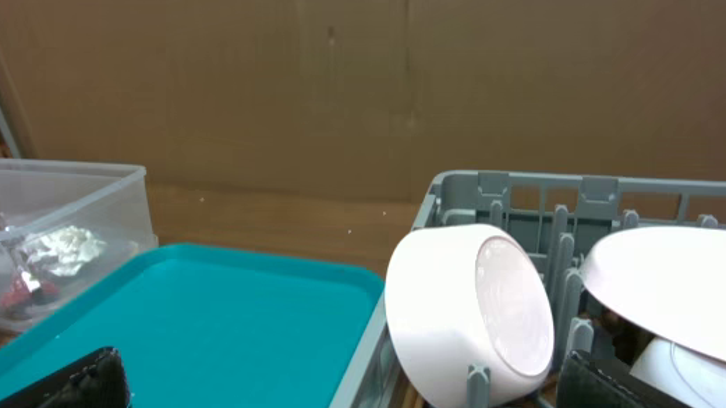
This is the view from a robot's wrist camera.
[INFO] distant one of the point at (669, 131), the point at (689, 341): the point at (669, 131)
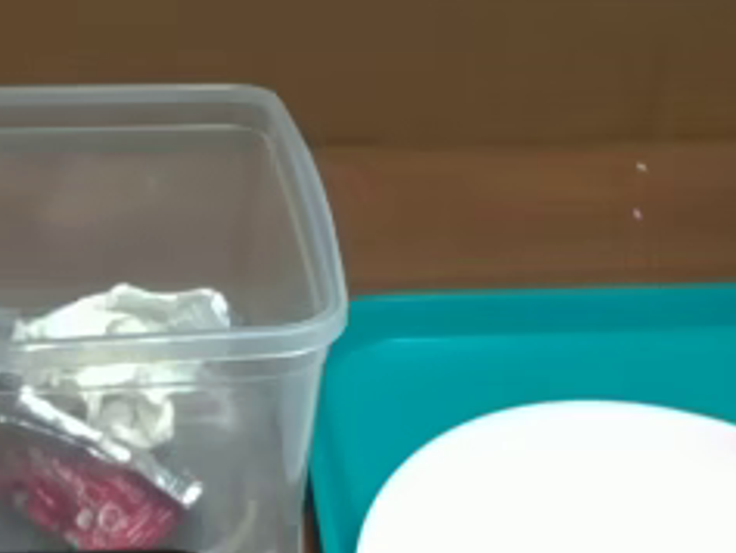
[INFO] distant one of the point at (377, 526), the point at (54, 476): the point at (377, 526)
